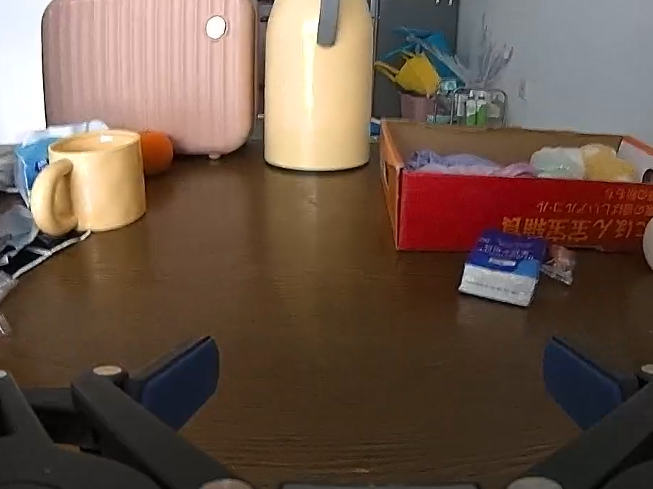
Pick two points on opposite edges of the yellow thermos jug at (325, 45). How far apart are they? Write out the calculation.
Physical span ≈ 13.1 cm
Edges: (265, 44), (373, 46)
Span in the image = √((373 - 265)² + (46 - 44)²) = 108 px
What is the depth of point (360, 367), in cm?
28.4
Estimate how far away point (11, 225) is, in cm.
35.4
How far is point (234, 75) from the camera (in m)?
0.629
